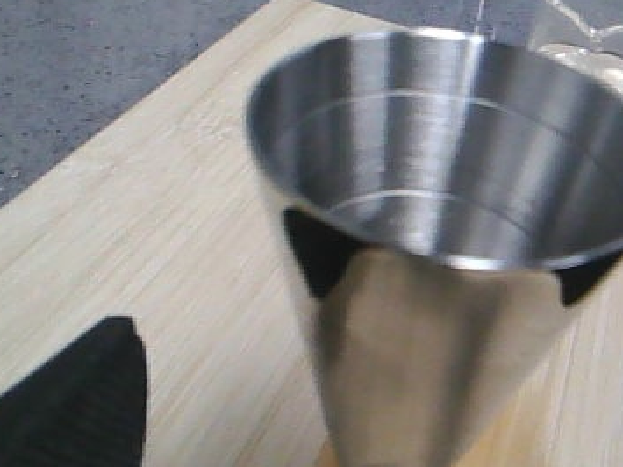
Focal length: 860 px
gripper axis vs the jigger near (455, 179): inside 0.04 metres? yes
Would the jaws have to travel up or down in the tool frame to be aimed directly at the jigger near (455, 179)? up
